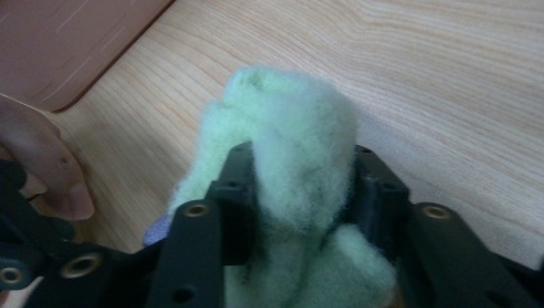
Say how far point (x=533, y=148) is from point (x=381, y=154).
1: 49 mm
2: 29 mm
3: 17 mm
4: 83 mm
-> 1
Does point (x=329, y=126) fall at a range of less than 100 mm from the camera?
1: Yes
2: No
-> 1
Point (x=307, y=231) and point (x=294, y=84): which one is nearer to the camera?
1: point (x=294, y=84)
2: point (x=307, y=231)
-> 2
how far between point (x=189, y=220) and point (x=307, y=231)
1: 33 mm
2: 75 mm
3: 50 mm
4: 113 mm
-> 1
Which is closest to the camera between point (x=433, y=78) and point (x=533, y=148)?
1: point (x=433, y=78)
2: point (x=533, y=148)
-> 2
Estimate the true distance between point (x=329, y=126) and point (x=294, y=84). No need to be exact.
-> 24 mm.
Distance of point (x=189, y=220) from the lens?
1: 65 mm
2: 40 mm
-> 1
